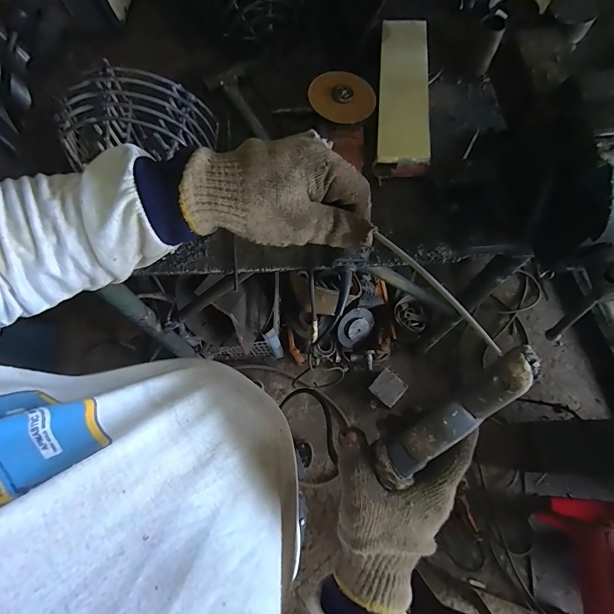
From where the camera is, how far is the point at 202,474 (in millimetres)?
267

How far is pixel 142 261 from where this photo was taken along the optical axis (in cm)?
30.7

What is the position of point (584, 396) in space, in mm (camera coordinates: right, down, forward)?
(986, 318, 1298)

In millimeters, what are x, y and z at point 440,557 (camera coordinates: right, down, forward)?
(437, 819, 1196)

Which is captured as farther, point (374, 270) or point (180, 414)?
point (374, 270)

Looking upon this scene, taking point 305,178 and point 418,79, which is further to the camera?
point 418,79

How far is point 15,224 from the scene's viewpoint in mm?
254

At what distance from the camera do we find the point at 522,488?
119.5 cm

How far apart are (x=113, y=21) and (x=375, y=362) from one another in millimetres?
1134

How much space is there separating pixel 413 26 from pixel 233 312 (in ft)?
2.709

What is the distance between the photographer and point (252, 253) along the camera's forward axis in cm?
52.6

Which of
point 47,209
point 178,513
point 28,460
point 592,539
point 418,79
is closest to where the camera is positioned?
point 28,460

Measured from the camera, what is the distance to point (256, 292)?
123.3cm

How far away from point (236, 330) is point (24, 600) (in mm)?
975

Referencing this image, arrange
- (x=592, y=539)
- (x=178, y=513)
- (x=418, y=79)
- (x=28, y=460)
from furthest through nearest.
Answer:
(x=592, y=539) > (x=418, y=79) > (x=178, y=513) > (x=28, y=460)

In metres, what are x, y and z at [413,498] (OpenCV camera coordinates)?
(0.081, 0.146, 0.279)

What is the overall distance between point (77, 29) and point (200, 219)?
0.664 meters

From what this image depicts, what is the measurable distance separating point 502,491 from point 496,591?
0.925 feet

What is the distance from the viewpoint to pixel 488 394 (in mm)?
239

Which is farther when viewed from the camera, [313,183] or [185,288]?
[185,288]

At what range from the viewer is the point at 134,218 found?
256mm

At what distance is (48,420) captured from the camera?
0.657 feet

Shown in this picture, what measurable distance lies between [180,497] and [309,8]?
73.4 centimetres
